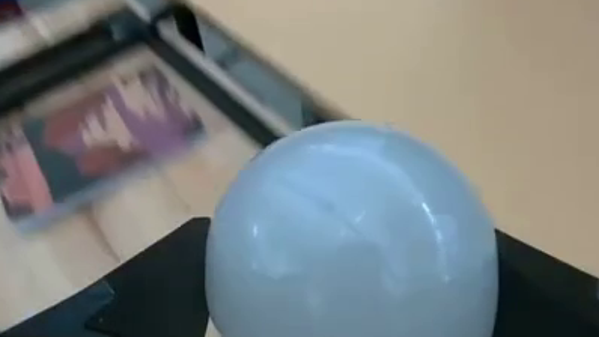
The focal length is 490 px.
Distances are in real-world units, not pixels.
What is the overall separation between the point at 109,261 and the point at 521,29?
525 millimetres

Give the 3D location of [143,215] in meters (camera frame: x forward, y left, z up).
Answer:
(0.471, 0.152, -0.046)

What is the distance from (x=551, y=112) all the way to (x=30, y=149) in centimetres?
55.4

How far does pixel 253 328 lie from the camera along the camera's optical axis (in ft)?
0.27

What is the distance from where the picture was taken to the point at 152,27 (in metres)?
0.63

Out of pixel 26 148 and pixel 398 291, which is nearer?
pixel 398 291

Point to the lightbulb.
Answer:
(352, 265)

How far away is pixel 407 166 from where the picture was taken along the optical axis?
0.281 ft

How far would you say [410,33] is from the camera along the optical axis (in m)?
0.59

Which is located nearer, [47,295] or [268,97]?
[47,295]

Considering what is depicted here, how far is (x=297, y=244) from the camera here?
7.9 centimetres

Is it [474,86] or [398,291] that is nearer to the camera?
[398,291]

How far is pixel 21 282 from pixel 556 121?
0.53 m

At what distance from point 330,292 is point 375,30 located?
562 mm

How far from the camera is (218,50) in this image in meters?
0.62

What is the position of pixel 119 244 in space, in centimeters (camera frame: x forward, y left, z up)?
(45.3, 16.9, -7.1)

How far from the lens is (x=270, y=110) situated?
538mm

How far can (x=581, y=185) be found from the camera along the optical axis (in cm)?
43.4
